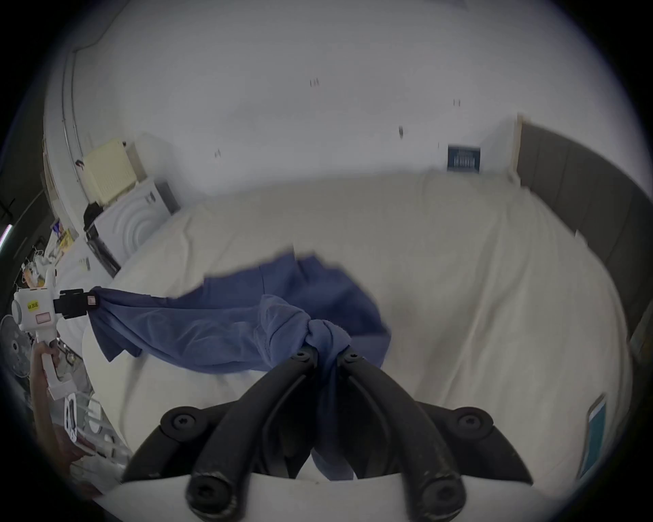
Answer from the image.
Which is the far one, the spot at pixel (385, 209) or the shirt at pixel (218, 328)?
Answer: the spot at pixel (385, 209)
